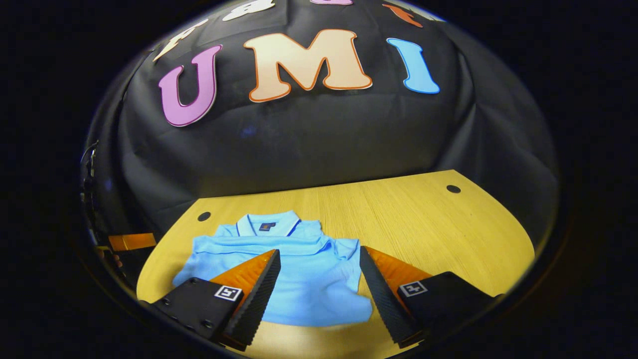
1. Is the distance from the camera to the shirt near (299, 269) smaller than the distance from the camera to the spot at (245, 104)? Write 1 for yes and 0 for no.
1
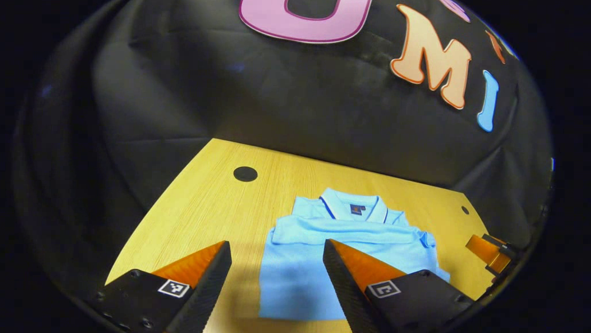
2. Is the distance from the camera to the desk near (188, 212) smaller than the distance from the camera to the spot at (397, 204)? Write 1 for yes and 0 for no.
1
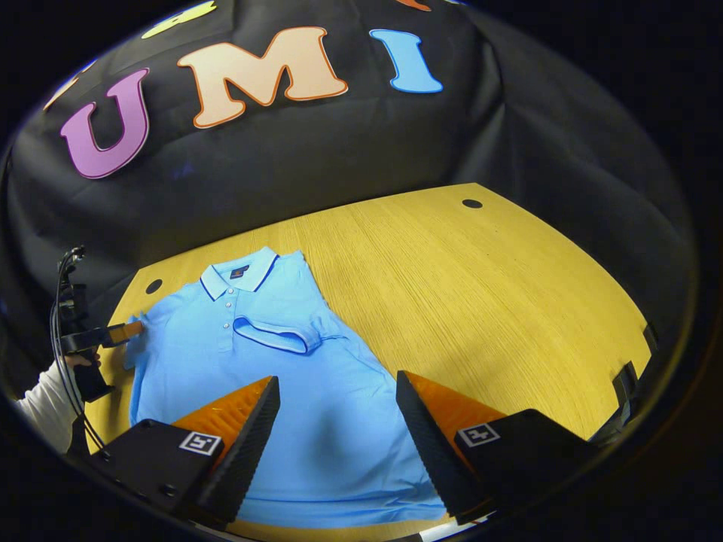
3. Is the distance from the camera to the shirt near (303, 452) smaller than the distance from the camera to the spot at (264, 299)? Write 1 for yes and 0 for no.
1
